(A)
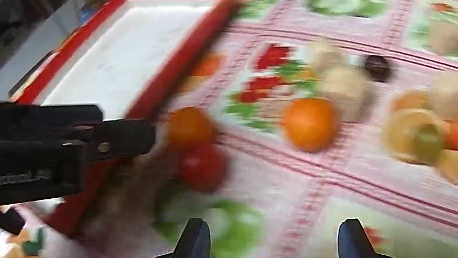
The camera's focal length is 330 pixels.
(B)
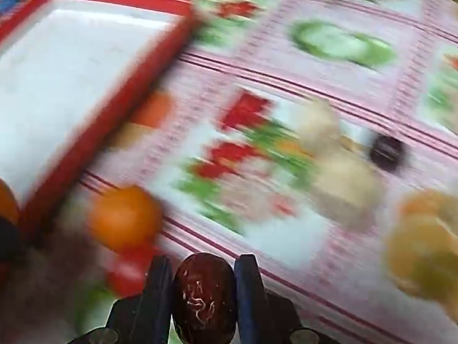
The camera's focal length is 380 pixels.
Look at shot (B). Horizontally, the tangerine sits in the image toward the left.
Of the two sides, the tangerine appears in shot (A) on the right.
